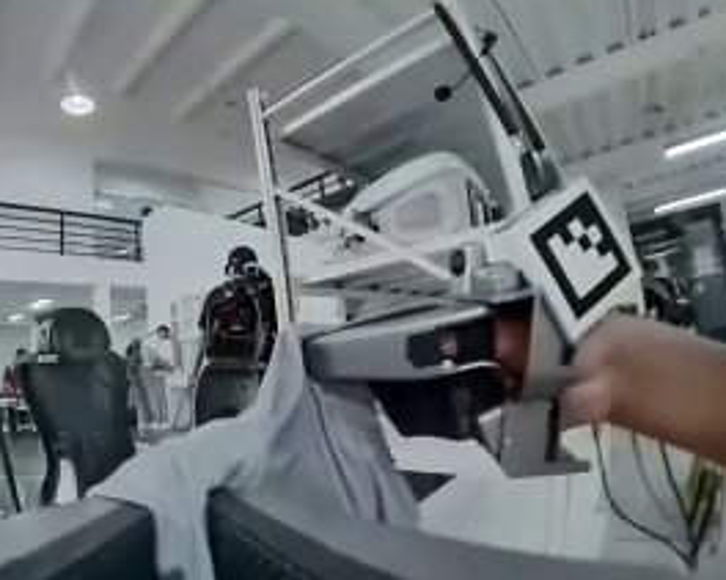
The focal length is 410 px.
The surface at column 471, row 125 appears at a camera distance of 127.4cm.
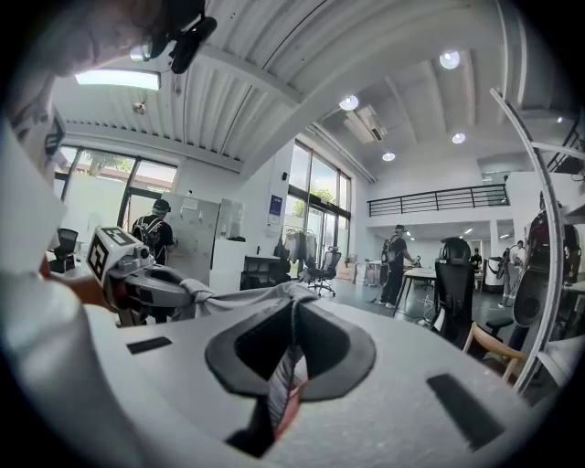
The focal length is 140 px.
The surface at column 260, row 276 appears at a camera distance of 285.2cm.
